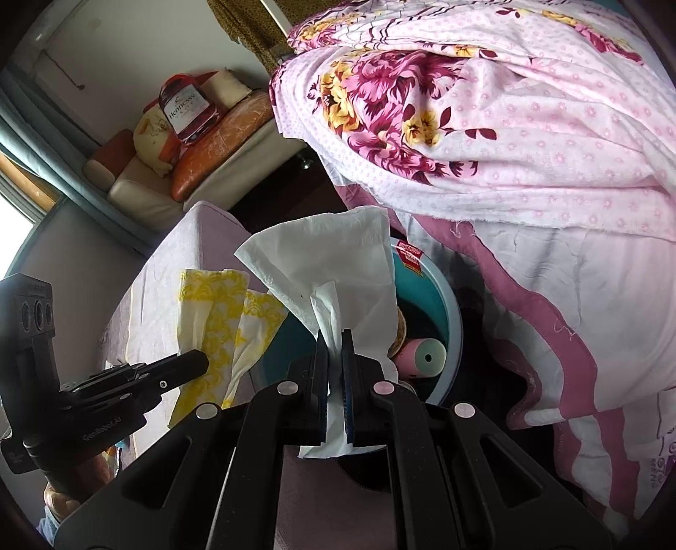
Prompt: Identify whichever of the spot at column 287, row 57 and the spot at column 404, row 403 lies farther from the camera.
Response: The spot at column 287, row 57, I'd say.

Prompt: How far from the camera would you say the spot at column 154, row 100 is?
Response: Roughly 106.7 cm from the viewpoint.

Prompt: Given the spot at column 494, row 151 and the spot at column 347, row 132, return the one closer to the camera.
Response: The spot at column 494, row 151 sits closer.

Prompt: Give me the direct distance from the spot at column 494, row 151 to the spot at column 154, row 100.
Response: 184.8 cm

Prompt: Tell me how far into the scene the spot at column 524, row 412 sits, measured from the camera.
Response: It's 25.0 cm away.

Prompt: Say the depth of the spot at column 364, row 336.
Response: Approximately 13.0 cm.

Prompt: How far do you reckon the spot at column 404, row 403 is from the spot at column 347, row 132?
Response: Looks like 28.9 cm.

